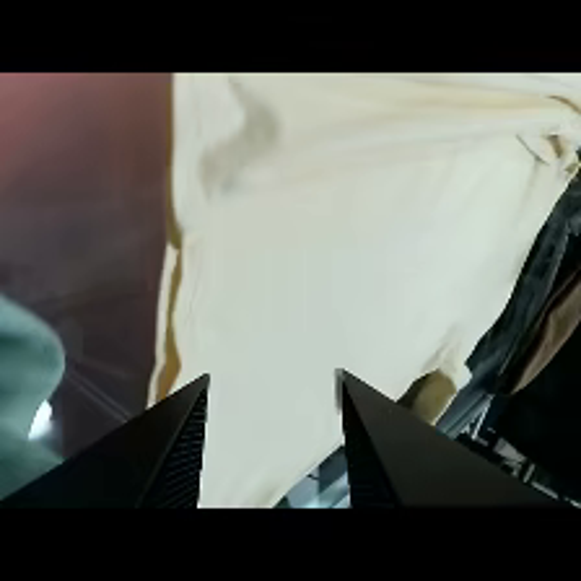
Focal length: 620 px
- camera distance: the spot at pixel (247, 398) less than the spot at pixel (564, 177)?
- yes
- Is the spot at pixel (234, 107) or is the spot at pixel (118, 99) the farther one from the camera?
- The spot at pixel (234, 107).
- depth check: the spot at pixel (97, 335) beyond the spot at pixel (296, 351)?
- no
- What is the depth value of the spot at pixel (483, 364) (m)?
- Its depth is about 0.910 metres.
